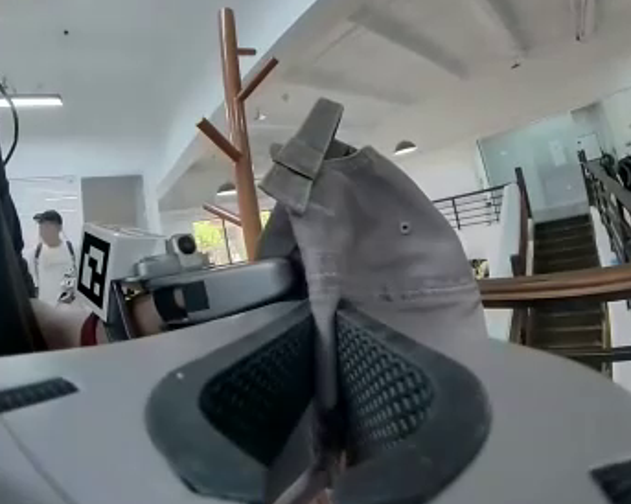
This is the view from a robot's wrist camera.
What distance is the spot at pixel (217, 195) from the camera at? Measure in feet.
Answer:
In this image, the depth of the spot at pixel (217, 195) is roughly 21.5 ft.
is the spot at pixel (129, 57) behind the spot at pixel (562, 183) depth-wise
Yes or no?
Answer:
no
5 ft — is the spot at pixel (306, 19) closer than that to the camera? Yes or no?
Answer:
yes
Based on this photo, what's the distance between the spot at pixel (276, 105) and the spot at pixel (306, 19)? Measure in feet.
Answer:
Measured point to point, the spot at pixel (276, 105) and the spot at pixel (306, 19) are 13.2 ft apart.
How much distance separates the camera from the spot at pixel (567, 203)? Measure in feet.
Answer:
The camera sees the spot at pixel (567, 203) at a depth of 16.0 ft.
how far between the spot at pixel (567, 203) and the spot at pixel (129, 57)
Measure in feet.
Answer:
The distance separating the spot at pixel (567, 203) and the spot at pixel (129, 57) is roughly 27.8 ft.
